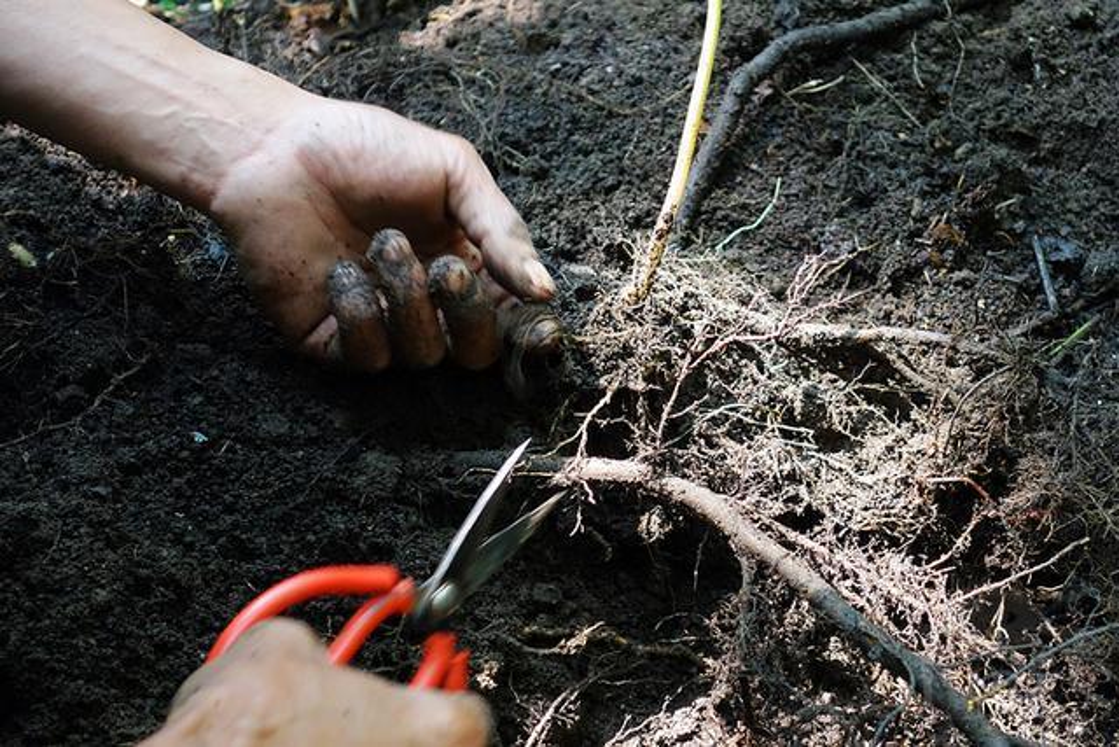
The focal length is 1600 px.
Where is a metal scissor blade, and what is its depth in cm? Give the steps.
Pixel: (464, 546)
Edges: (423, 621), (530, 439)
Span in the image = √((530 - 423)² + (621 - 439)²) = 211 px
Physical span ≈ 8.1 cm
Depth = focal length · physical span / span in the image = 1600 · 8.1 / 211 = 61.4 cm
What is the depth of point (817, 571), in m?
0.69
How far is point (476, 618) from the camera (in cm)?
68.6
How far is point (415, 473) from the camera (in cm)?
71.1
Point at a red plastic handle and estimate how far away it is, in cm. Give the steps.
Pixel: (361, 621)
Edges: (252, 600), (465, 653)
Span in the image = √((465 - 252)² + (653 - 600)²) = 219 px
Physical span ≈ 8.2 cm
Depth = focal length · physical span / span in the image = 1600 · 8.2 / 219 = 59.9 cm
